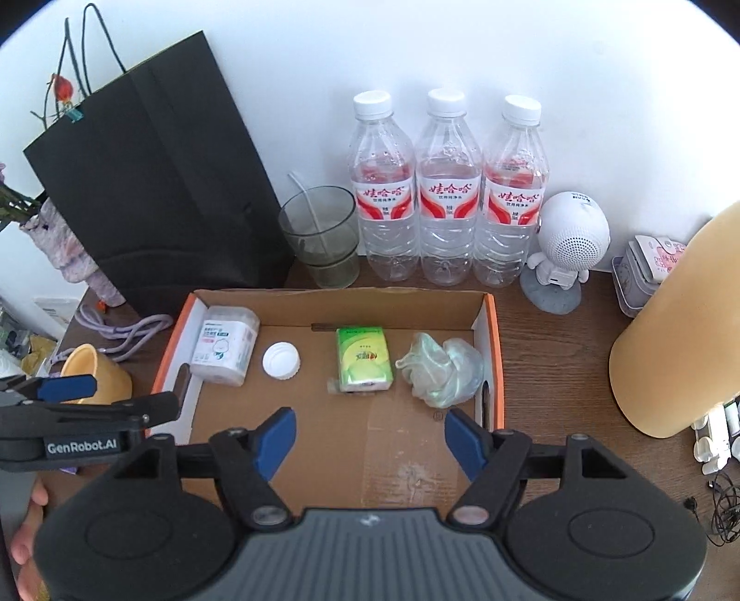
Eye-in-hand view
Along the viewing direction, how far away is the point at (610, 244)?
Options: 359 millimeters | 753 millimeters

359 millimeters

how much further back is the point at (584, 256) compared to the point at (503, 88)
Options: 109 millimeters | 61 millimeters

61 millimeters

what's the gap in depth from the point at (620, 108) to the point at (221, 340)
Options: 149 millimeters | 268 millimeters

149 millimeters

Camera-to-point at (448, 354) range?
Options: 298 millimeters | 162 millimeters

298 millimeters

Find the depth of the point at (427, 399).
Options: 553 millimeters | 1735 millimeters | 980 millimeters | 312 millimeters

312 millimeters

